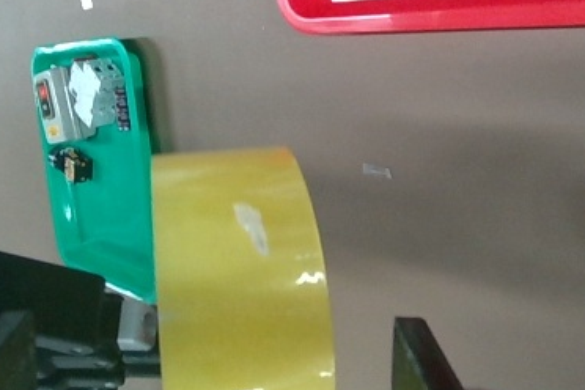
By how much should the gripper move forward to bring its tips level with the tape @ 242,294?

approximately 1.7 inches

